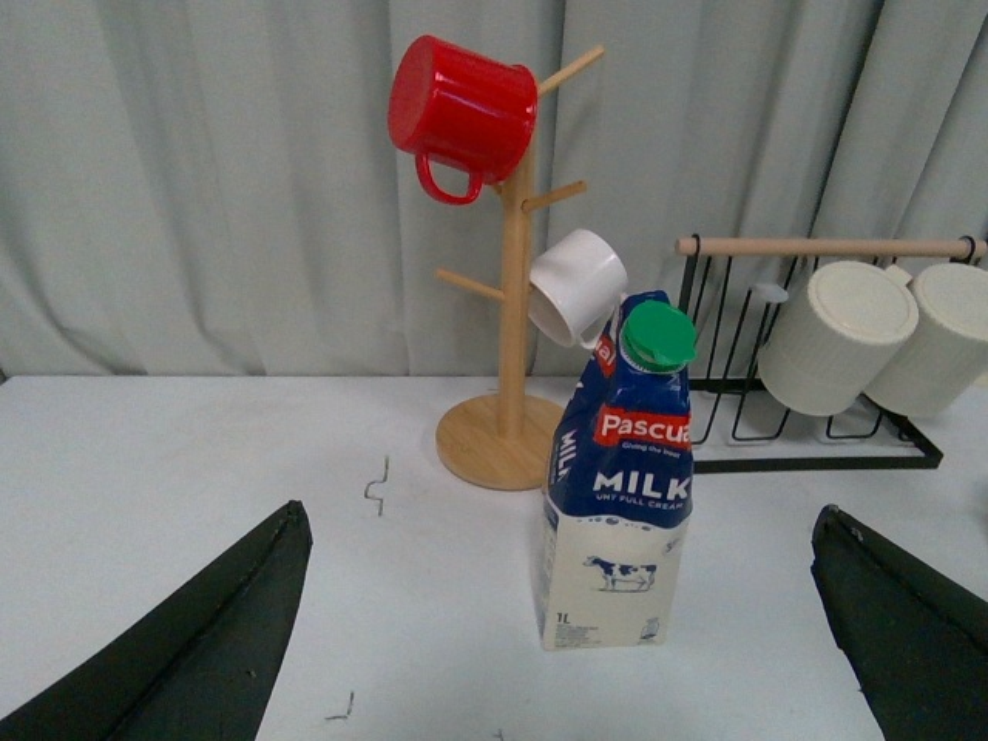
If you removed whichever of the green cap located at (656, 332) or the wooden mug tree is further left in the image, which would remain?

the green cap

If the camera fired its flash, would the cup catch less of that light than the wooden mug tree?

no

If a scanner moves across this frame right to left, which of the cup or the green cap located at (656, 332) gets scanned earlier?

the green cap

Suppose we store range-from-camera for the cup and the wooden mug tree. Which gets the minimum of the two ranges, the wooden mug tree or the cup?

the cup

